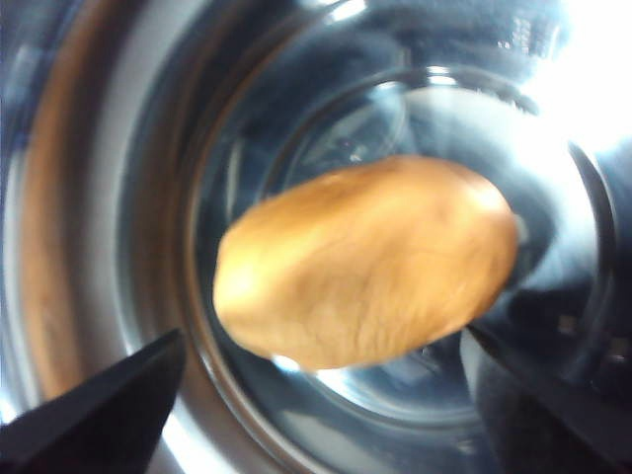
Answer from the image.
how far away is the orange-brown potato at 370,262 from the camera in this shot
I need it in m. 0.110
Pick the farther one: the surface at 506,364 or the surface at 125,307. surface at 125,307
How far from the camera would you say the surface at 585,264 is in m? 0.142
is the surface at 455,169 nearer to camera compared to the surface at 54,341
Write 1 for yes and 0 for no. 1
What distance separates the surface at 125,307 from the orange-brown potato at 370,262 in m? 0.103
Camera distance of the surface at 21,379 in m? 0.129
